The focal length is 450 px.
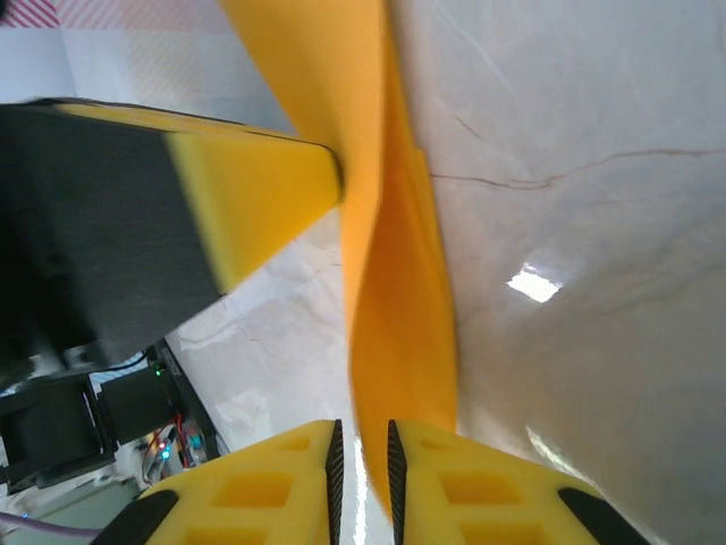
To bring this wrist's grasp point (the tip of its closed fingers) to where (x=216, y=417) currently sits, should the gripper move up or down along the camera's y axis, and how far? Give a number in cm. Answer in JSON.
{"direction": "down", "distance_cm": 8.0}

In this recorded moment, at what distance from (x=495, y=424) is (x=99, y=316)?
90 millimetres

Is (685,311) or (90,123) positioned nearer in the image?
(685,311)

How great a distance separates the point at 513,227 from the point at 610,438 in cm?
3.9

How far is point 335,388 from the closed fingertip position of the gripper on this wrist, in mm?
65

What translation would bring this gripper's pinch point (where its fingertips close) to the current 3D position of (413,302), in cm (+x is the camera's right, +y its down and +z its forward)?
(1.1, -2.9, 0.6)

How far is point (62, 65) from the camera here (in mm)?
528

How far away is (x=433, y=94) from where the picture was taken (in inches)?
3.35

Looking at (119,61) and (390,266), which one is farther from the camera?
(119,61)

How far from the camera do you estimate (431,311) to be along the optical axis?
0.316 feet

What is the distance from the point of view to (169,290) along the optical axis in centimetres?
9.6

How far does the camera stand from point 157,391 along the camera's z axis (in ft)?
1.365

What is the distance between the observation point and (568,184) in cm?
6.8

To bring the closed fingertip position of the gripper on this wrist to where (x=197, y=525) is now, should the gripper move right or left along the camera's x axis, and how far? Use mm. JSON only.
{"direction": "left", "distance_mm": 22}

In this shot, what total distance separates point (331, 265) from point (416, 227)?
0.153 ft

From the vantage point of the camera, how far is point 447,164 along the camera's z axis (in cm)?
8.7

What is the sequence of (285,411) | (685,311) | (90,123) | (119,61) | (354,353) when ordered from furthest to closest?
(119,61), (285,411), (354,353), (90,123), (685,311)

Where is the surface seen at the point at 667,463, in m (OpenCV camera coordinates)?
(0.047, 0.029, 0.068)

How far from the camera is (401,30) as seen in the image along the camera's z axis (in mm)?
87

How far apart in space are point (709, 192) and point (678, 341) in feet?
0.068

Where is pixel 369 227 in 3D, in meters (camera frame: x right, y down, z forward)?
(0.003, -0.011, 0.101)

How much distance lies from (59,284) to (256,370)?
13.4 cm

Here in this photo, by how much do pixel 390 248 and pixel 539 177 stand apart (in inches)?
1.43

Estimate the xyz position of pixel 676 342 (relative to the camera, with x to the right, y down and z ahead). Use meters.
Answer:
(0.045, 0.010, 0.062)

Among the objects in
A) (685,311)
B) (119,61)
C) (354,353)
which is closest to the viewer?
(685,311)

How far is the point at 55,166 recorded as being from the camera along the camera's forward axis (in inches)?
3.44

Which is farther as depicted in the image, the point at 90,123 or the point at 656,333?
the point at 90,123
